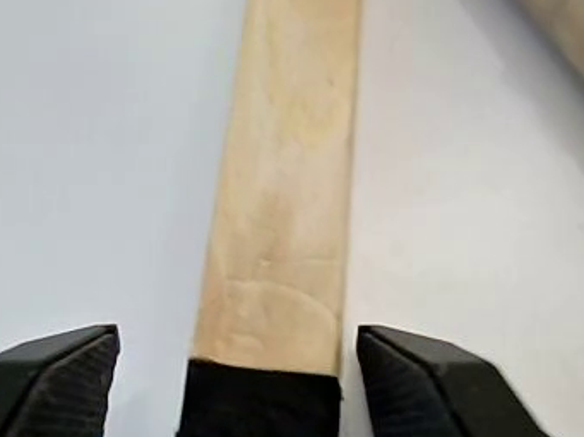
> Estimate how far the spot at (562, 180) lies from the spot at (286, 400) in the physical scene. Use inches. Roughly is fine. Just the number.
3
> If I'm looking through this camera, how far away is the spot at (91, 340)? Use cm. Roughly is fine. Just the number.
8
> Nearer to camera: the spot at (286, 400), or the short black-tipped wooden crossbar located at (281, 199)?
spot at (286, 400)
